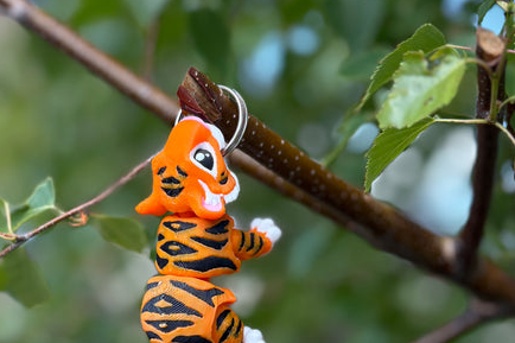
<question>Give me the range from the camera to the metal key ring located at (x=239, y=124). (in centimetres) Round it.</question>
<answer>Depth: 31 cm.</answer>
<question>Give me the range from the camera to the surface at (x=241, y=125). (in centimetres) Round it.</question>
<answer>Depth: 31 cm.</answer>
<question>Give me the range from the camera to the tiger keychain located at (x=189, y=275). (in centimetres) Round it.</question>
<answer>Depth: 32 cm.</answer>
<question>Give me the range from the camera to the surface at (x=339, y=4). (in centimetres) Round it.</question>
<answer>Depth: 45 cm.</answer>
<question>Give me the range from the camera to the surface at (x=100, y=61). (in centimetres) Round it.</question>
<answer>Depth: 41 cm.</answer>
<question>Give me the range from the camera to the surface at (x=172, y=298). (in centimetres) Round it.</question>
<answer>Depth: 31 cm.</answer>
